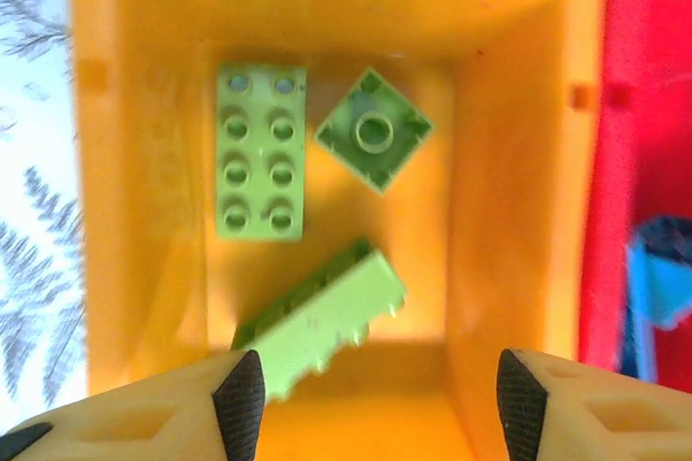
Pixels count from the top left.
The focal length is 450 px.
Question: Which direction, right or left, would a robot push the yellow bin at 484,31 to get it to the lime green brick at 261,98?
1) right
2) left
Answer: 2

Question: Which vertical direction in the image leads the gripper away from the yellow bin at 484,31?
1) down
2) up
Answer: 1

